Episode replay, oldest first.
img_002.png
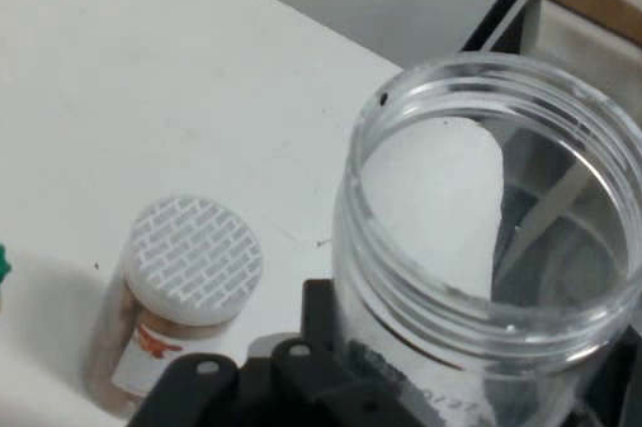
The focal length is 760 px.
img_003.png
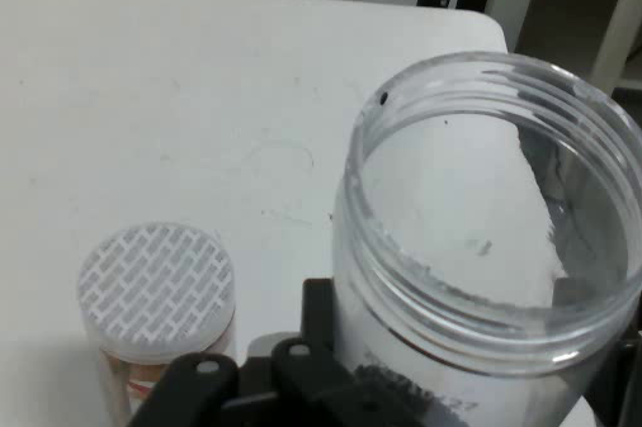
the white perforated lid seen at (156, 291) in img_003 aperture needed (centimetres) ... 6.1
